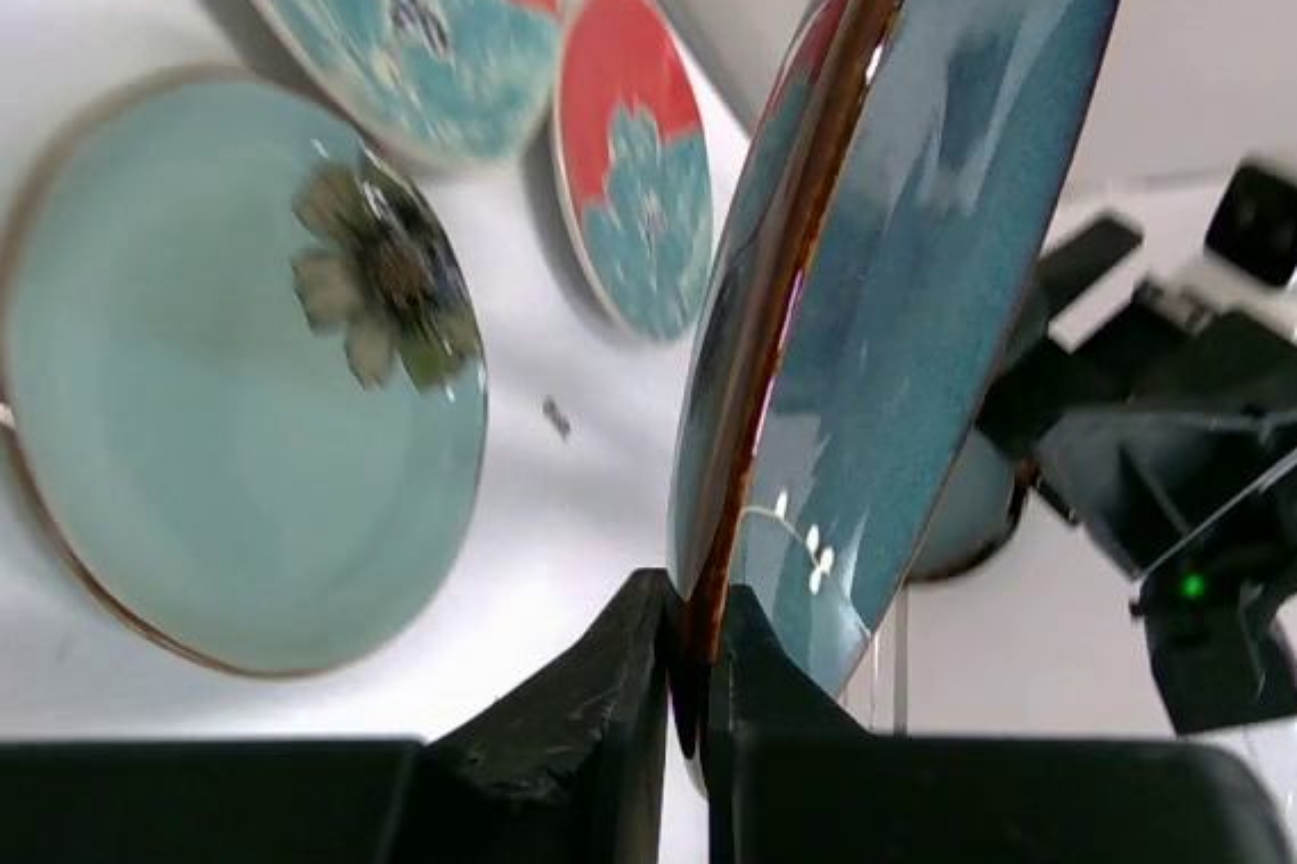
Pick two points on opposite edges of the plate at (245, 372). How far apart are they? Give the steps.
Physical span ~ 18.7 cm
Edges: (242, 74), (242, 671)
Span in the image = 671 - 74 = 597 px
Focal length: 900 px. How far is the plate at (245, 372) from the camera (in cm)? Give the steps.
Depth = focal length * physical span / span in the image = 900 * 18.7 / 597 = 28.2 cm
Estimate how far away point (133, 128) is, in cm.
24.7
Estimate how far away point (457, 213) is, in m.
0.417
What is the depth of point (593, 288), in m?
0.488
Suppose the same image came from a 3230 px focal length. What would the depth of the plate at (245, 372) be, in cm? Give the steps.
Depth = focal length * physical span / span in the image = 3230 * 18.7 / 597 = 101.2 cm
